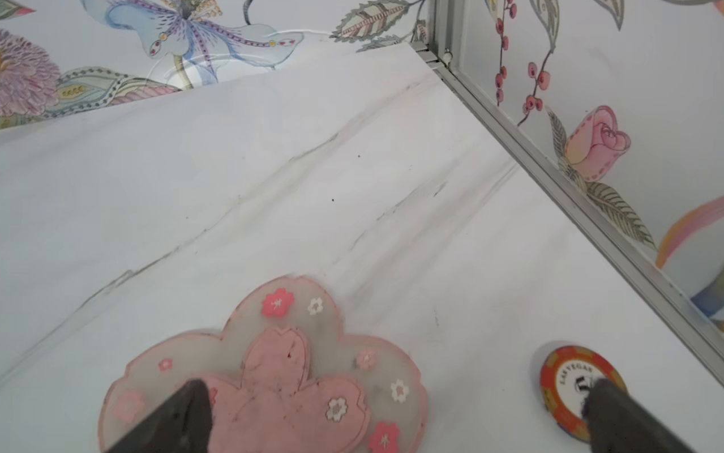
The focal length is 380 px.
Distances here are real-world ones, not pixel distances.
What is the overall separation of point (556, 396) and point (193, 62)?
45.4cm

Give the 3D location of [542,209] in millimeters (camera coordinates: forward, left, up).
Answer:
(260, -129, 12)

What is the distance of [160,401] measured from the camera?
0.210m

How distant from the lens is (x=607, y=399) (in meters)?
0.087

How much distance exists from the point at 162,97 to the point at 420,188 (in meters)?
0.289

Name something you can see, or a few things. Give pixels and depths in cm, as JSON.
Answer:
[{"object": "orange poker chip", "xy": [568, 385], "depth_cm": 18.4}]

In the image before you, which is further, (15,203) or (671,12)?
(15,203)

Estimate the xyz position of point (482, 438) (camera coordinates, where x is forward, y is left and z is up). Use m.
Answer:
(0.184, -0.057, -0.091)

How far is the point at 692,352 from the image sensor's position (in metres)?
0.196

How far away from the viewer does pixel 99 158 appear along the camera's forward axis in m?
0.340

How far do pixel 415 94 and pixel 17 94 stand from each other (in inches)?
15.93

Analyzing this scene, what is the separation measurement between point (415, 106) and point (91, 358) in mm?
290

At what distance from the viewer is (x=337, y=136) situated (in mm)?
333

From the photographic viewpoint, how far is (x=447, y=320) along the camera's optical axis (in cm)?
22.0

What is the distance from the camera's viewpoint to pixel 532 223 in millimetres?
254

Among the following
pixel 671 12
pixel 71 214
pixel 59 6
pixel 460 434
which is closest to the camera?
pixel 460 434

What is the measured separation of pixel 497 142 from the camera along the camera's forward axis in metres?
0.329

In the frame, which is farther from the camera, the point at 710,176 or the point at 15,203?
the point at 15,203
